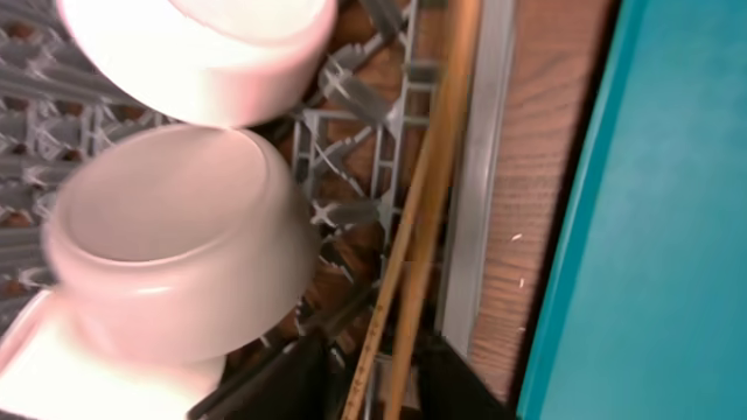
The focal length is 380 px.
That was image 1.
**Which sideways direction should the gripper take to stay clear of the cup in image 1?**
right

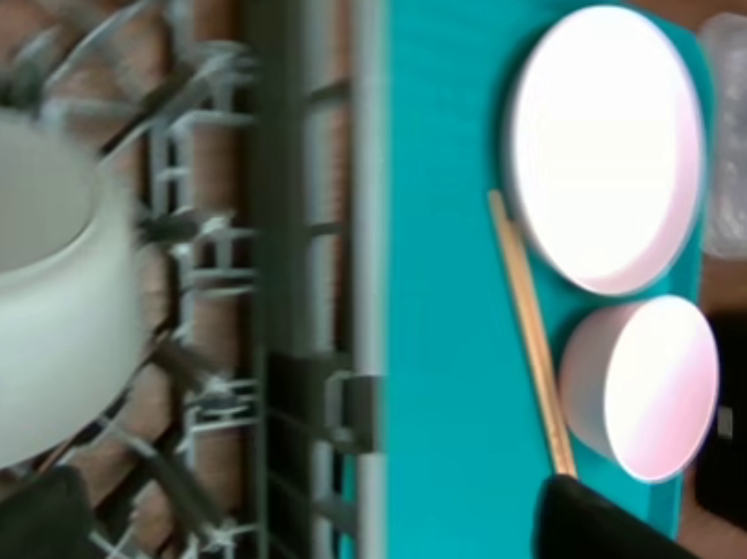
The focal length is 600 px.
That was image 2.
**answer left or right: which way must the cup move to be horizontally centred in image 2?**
left

